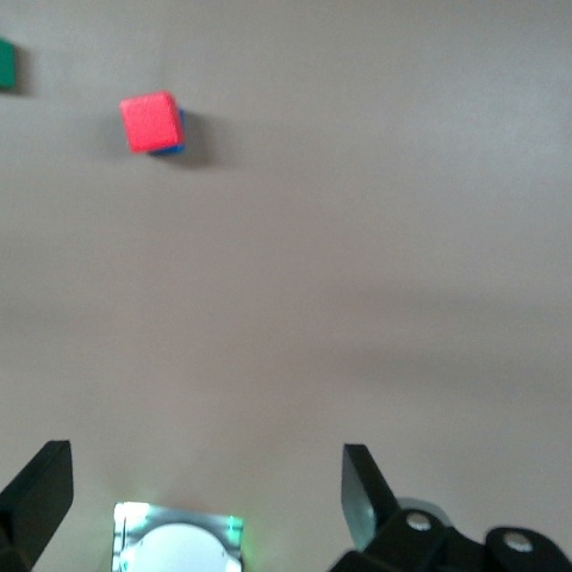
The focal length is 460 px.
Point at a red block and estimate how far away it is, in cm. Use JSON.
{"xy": [150, 116], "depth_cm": 44.8}
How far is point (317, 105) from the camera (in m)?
0.528
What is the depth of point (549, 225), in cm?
56.0
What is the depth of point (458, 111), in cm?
52.7
